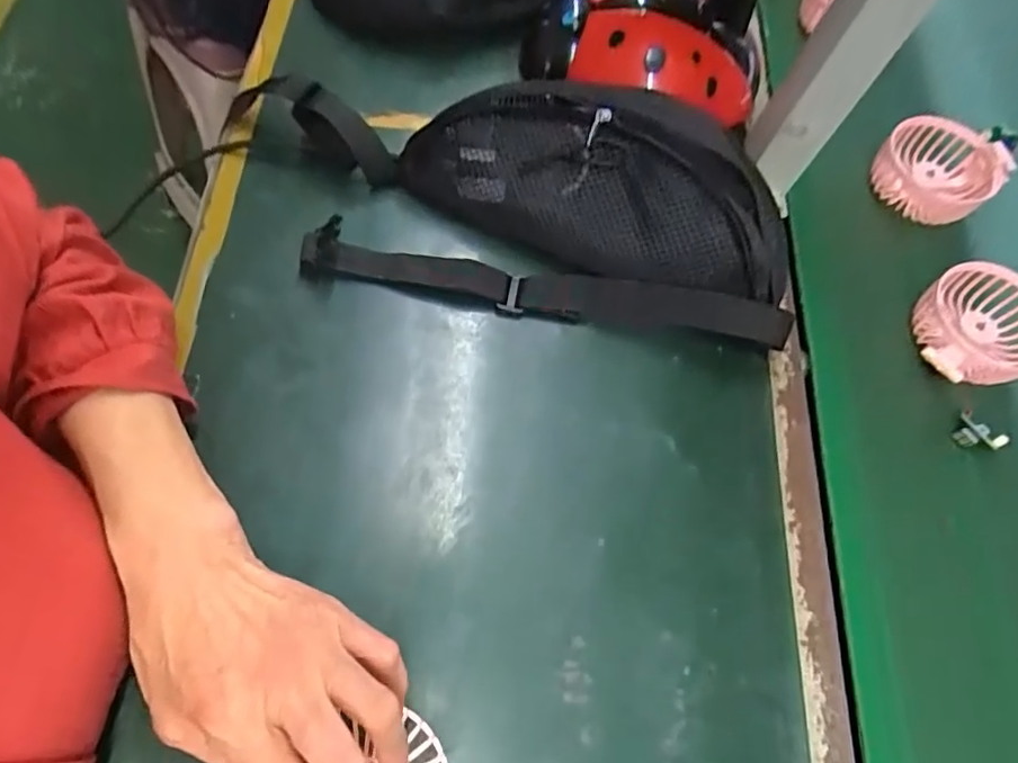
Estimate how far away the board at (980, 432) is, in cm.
43.1
